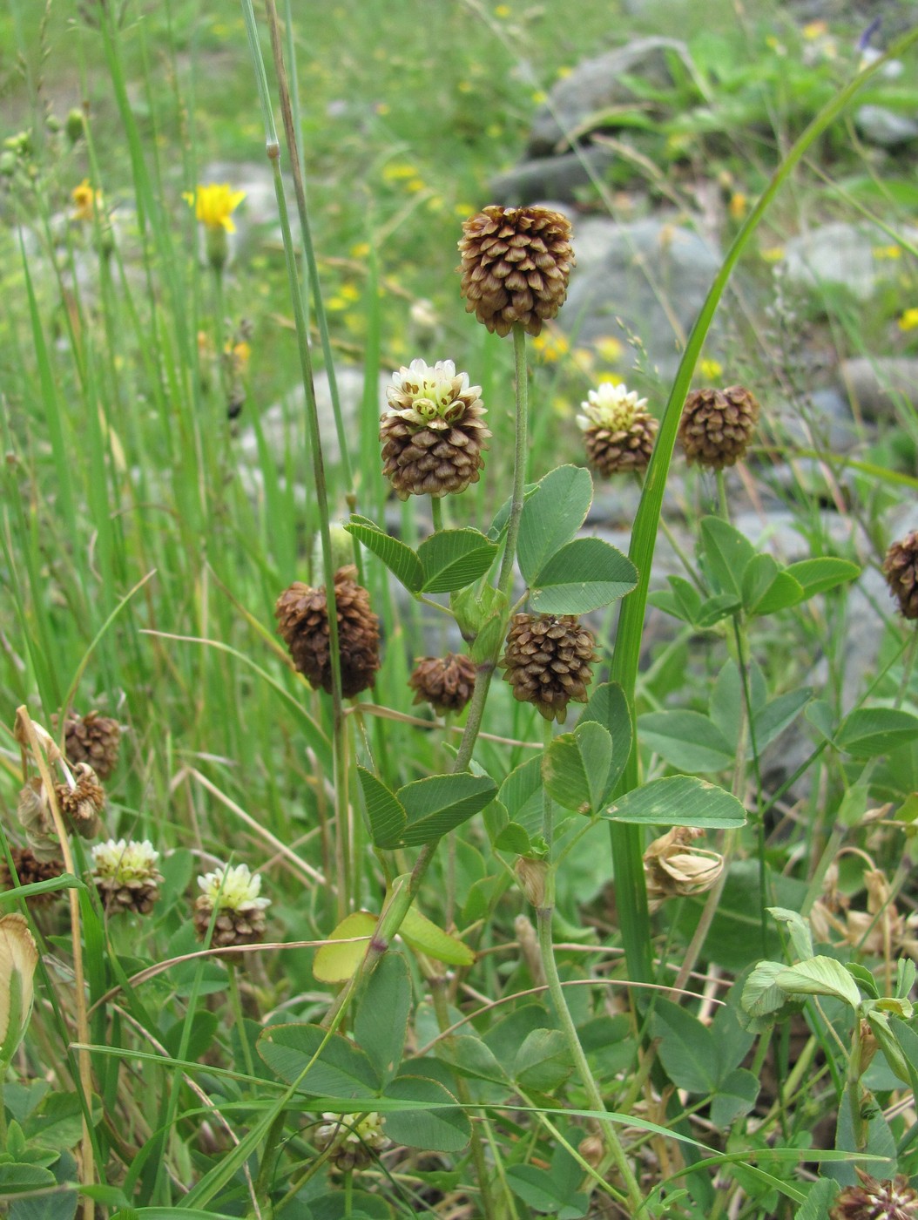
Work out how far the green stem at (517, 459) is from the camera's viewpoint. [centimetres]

26.5 cm

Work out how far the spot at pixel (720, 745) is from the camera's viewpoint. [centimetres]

35.6 cm

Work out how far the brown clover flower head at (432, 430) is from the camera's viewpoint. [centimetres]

27.4 cm

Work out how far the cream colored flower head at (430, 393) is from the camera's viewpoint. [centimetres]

27.6 cm

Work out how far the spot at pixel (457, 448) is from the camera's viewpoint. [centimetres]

27.4 cm

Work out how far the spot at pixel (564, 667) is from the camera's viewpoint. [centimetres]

27.8 cm

